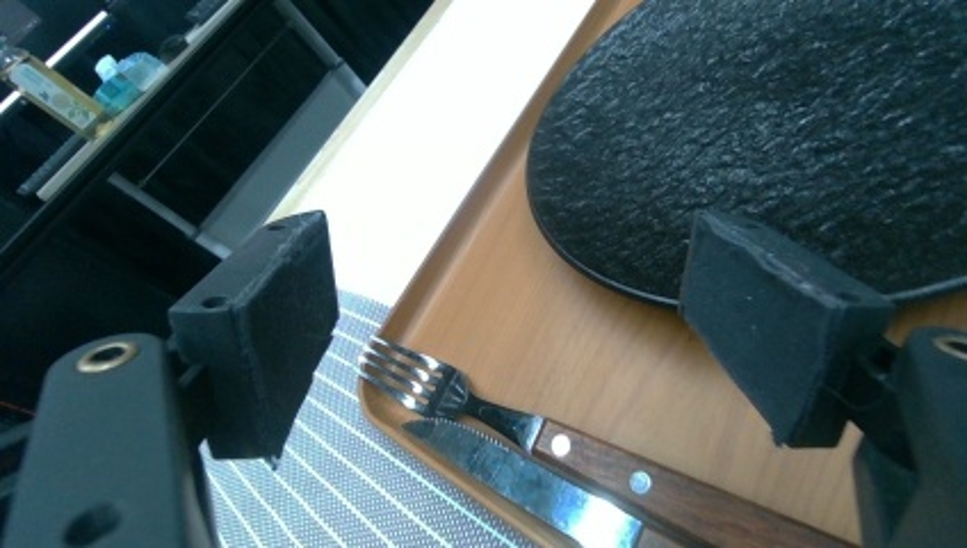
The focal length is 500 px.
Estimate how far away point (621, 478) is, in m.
0.141
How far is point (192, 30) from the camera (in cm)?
121.6
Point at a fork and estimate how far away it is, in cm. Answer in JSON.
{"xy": [699, 512], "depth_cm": 12.8}
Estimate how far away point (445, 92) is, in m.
0.392
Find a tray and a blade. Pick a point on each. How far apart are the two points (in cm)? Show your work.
Tray: at (573, 352), depth ~ 18.7 cm
Blade: at (573, 510), depth ~ 15.0 cm
Difference across the image ~ 4.3 cm
Depth difference = 18.7 - 15.0 = 3.7 cm
Total distance = sqrt(difference across the image**2 + depth difference**2) = sqrt(4.3**2 + 3.7**2) = 5.7 cm
